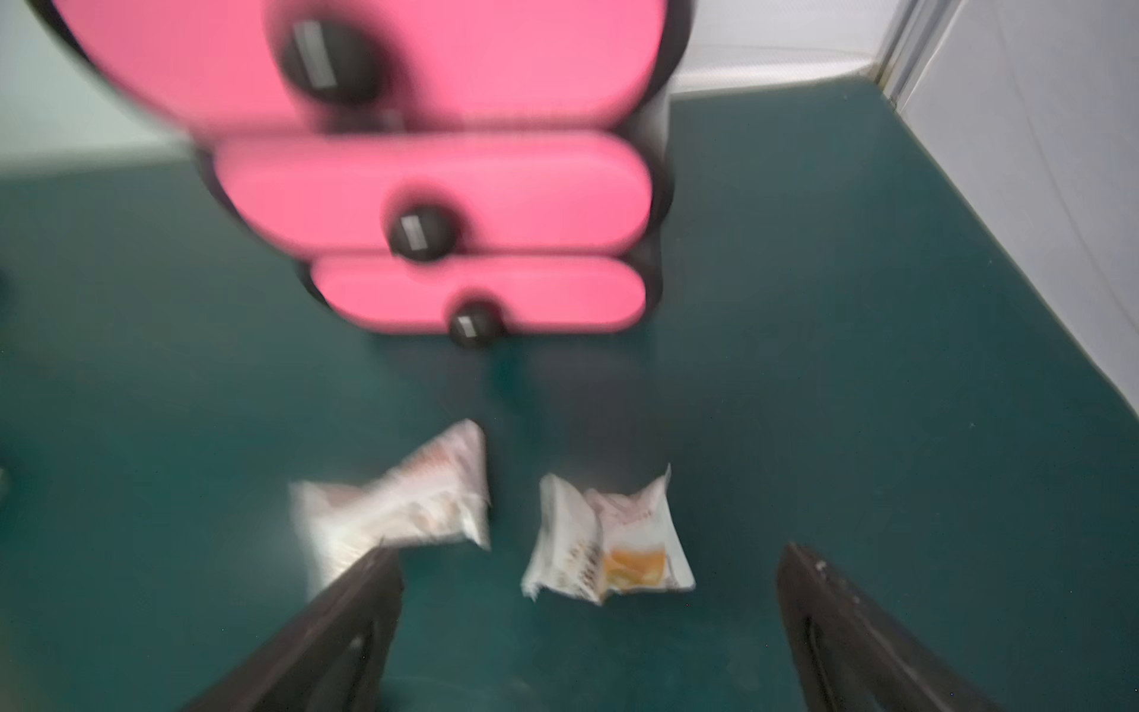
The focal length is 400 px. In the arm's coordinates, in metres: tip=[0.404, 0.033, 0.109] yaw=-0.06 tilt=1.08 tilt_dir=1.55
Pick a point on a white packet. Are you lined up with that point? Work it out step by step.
White packet: pixel (607, 542)
Going straight down, the gripper lands at: (592, 612)
Gap right in the picture ≈ 0.008 m
Gap up in the picture ≈ 0.023 m
Picture right, in the arm's axes = (cos(yaw), sin(yaw)) = (cos(-0.06), sin(-0.06)) = (0.998, -0.060)
Picture up, in the arm's axes = (-sin(yaw), cos(yaw)) = (0.060, 0.998)
Move = gap right × picture right + gap up × picture up = 0.008 × (0.998, -0.060) + 0.023 × (0.060, 0.998) = (0.009, 0.022) m
New position = tip + move = (0.404, 0.033) + (0.009, 0.022) = (0.413, 0.055) m
Length of the move = √(0.009² + 0.022²) = 0.024 m
Lined up (within 0.02 m)? 0.024 ≥ 0.02, so no
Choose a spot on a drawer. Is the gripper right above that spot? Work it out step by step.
Drawer: pixel (432, 191)
Going straight down, the gripper lands at: (592, 612)
Gap right in the picture ≈ -0.061 m
Gap up in the picture ≈ 0.131 m
Picture right, in the arm's axes = (cos(yaw), sin(yaw)) = (cos(-0.06), sin(-0.06)) = (0.998, -0.060)
Picture up, in the arm's axes = (-sin(yaw), cos(yaw)) = (0.060, 0.998)
Move = gap right × picture right + gap up × picture up = -0.061 × (0.998, -0.060) + 0.131 × (0.060, 0.998) = (-0.053, 0.134) m
New position = tip + move = (0.404, 0.033) + (-0.053, 0.134) = (0.351, 0.167) m
Length of the move = √((-0.053)² + 0.134²) = 0.144 m
Lined up (within 0.02 m)? 0.144 ≥ 0.02, so no
